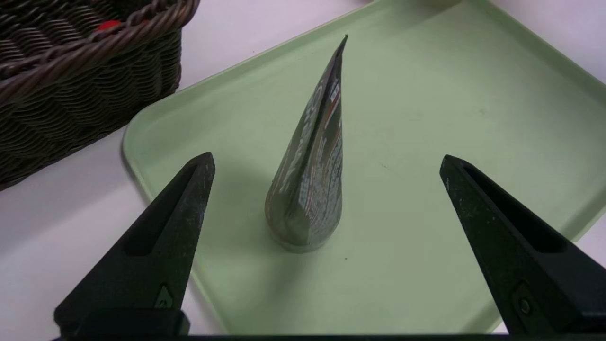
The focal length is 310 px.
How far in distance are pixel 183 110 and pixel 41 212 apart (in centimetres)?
12.3

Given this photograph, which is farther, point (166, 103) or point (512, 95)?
point (512, 95)

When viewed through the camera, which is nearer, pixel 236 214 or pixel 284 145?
pixel 236 214

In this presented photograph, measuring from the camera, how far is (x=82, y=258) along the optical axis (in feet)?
0.658

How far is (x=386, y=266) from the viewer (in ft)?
0.685

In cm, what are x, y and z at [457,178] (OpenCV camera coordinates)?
(5.6, 0.2, 10.9)

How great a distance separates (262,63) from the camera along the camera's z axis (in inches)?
10.94

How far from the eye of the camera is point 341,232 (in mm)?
217

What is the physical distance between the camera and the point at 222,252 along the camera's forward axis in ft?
0.677

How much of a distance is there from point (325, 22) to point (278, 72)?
8.6 centimetres

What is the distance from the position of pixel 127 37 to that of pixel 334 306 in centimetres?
19.6

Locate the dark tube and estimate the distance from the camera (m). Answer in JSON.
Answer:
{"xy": [310, 184], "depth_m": 0.111}

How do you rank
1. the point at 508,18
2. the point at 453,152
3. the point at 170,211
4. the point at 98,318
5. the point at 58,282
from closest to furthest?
1. the point at 98,318
2. the point at 170,211
3. the point at 58,282
4. the point at 453,152
5. the point at 508,18

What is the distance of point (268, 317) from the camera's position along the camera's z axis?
0.191m

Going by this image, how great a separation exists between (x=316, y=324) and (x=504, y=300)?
0.431 feet

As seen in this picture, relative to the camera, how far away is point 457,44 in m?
0.309

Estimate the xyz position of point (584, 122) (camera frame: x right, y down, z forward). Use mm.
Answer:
(257, -45, 275)

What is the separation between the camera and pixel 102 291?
0.213ft
